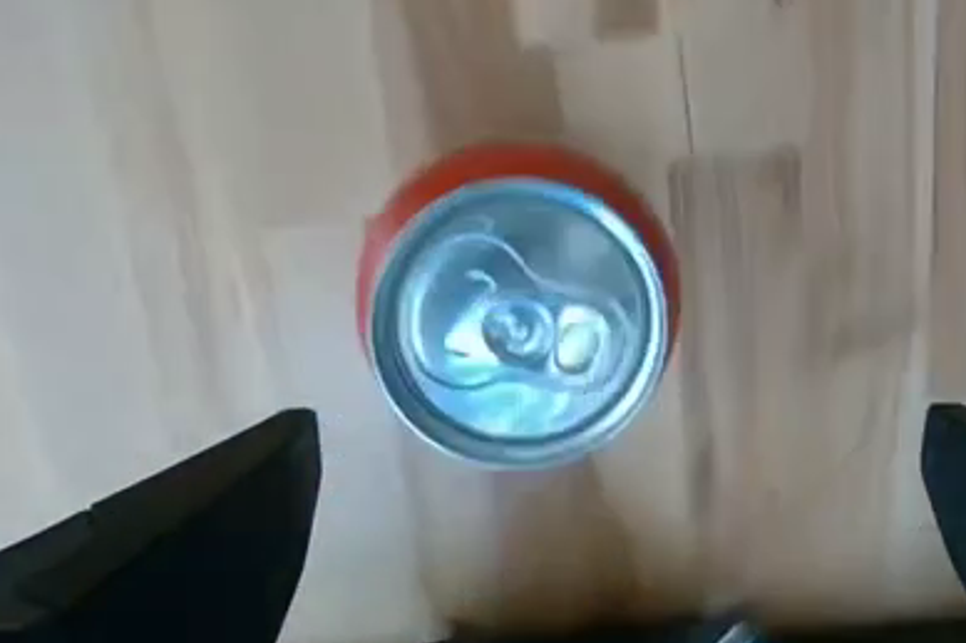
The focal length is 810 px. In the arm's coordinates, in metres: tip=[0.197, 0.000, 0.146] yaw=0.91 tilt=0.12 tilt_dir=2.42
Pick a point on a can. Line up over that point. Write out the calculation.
Can: at (520, 291)
Going straight down, the gripper lands at: (603, 362)
Offset right in the image ≈ -0.016 m
Offset up in the image ≈ 0.014 m
Image right, in the arm's axes = (cos(yaw), sin(yaw)) = (cos(0.91), sin(0.91)) = (0.614, 0.790)
Image up, in the arm's axes = (-sin(yaw), cos(yaw)) = (-0.790, 0.614)
Move = offset right · image right + offset up · image up = -0.016 · (0.614, 0.790) + 0.014 · (-0.790, 0.614) = (-0.021, -0.004) m
Target = tip + move = (0.197, 0.000) + (-0.021, -0.004) = (0.176, -0.004) m
Length of the move = √((-0.021)² + (-0.004)²) = 0.021 m
Lined up before the move (within 0.02 m)? 0.021 ≥ 0.02, so no
